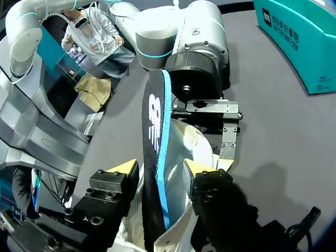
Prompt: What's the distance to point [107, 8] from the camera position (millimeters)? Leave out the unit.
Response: 307

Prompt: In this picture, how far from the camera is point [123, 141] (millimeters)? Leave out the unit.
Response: 320

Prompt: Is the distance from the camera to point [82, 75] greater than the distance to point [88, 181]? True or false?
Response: true

